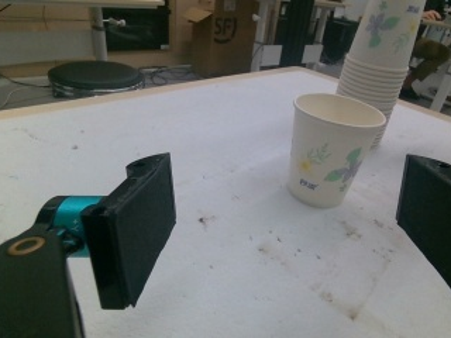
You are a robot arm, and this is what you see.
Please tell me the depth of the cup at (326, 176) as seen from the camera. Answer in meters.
Roughly 0.247 meters.
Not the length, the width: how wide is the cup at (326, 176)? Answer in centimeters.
Roughly 6.0 centimeters.
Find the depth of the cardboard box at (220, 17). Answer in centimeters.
Roughly 243.8 centimeters.
